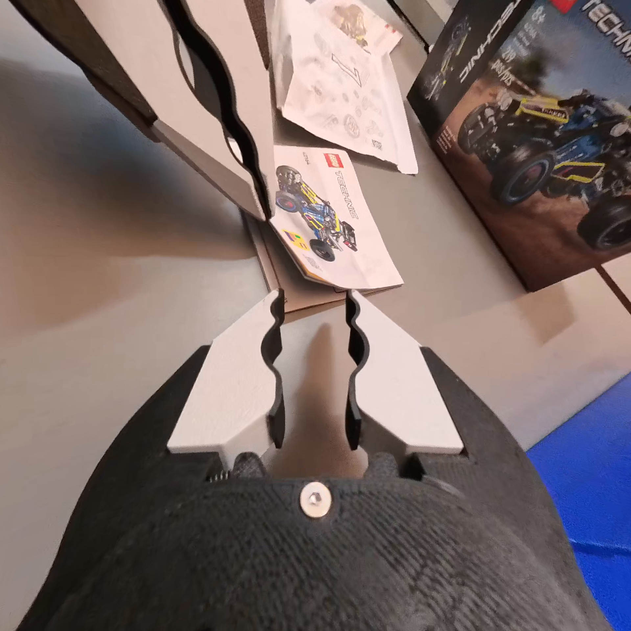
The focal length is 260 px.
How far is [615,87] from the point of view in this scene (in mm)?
173

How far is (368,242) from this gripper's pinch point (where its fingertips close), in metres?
0.084

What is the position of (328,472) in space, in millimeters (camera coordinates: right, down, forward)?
(7, 85, 142)

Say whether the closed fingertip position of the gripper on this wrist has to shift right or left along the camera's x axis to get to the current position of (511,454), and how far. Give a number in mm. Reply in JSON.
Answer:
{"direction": "right", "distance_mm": 45}

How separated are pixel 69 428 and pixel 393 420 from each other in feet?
0.450

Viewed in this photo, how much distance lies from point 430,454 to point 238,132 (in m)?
0.155

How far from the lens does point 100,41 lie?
0.090 meters

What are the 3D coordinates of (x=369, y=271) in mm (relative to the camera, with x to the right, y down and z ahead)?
(40, -33, 199)

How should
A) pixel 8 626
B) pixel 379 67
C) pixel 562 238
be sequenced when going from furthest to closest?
1. pixel 379 67
2. pixel 562 238
3. pixel 8 626

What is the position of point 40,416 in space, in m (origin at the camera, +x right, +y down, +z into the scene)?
(-0.118, 0.044, 0.114)

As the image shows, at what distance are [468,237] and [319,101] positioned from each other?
0.180 meters

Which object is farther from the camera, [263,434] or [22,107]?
[22,107]

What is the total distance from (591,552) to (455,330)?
0.449 feet

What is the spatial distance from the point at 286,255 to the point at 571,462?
209mm

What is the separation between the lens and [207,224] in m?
0.170

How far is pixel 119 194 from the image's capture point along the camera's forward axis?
15.9 centimetres

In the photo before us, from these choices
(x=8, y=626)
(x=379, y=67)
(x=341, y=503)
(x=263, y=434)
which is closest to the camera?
(x=341, y=503)

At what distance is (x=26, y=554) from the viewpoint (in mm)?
99

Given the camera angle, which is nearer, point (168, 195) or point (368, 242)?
point (168, 195)

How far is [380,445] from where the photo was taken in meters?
0.068

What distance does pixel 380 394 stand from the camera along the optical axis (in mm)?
75

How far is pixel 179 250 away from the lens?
0.521ft

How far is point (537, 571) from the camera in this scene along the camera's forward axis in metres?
0.043

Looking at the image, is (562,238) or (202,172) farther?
(562,238)

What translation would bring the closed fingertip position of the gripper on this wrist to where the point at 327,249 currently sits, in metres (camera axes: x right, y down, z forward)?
(0.008, -0.032, 0.035)

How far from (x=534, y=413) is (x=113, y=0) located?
0.320m

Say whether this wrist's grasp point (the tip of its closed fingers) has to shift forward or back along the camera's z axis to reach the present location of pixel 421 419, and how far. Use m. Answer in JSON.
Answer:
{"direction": "back", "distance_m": 0.084}
